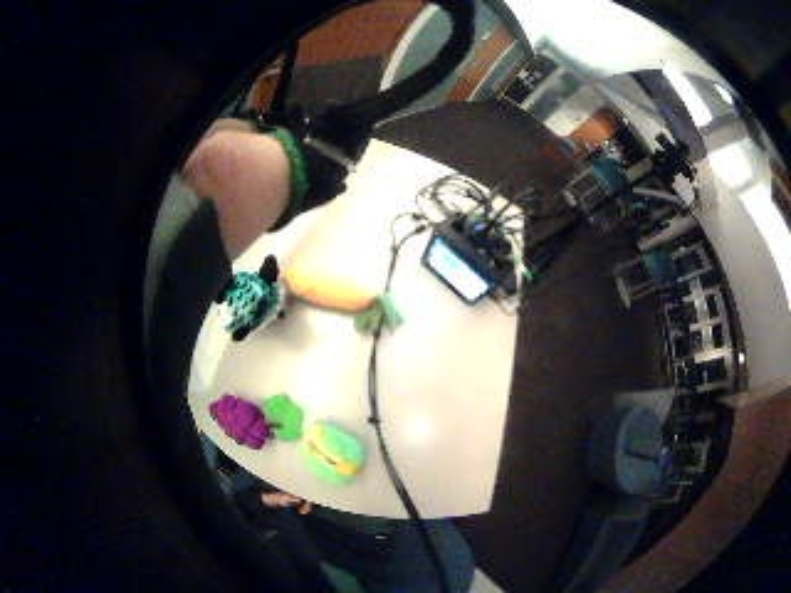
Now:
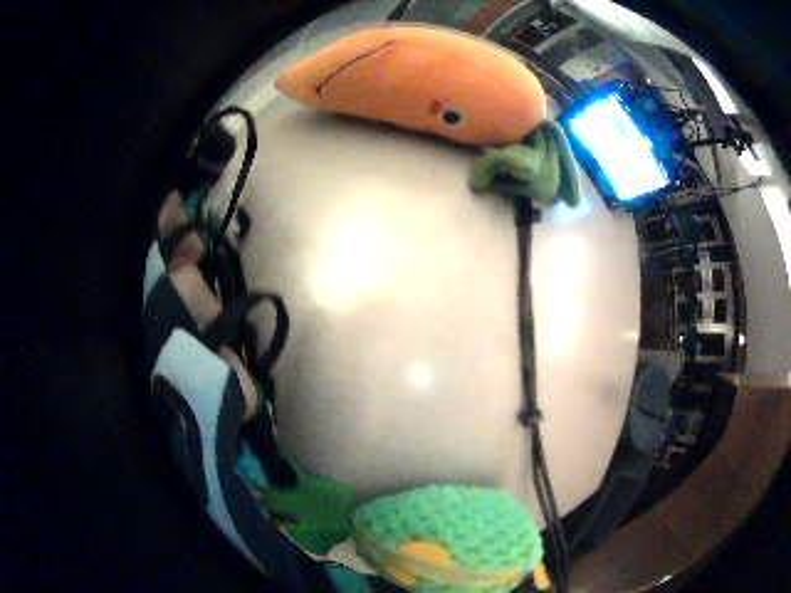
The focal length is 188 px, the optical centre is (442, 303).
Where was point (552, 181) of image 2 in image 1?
[378, 323]
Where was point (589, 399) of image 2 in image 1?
[419, 418]
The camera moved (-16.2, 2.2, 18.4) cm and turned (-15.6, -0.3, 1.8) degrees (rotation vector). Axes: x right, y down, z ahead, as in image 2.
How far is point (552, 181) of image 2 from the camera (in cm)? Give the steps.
Match in image 1: (378, 323)
Lens distortion: too large to triangulate
Depth ≈ 8.5 cm
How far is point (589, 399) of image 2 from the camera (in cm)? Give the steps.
Match in image 1: (419, 418)
Lens distortion: too large to triangulate
Depth ≈ 12.4 cm
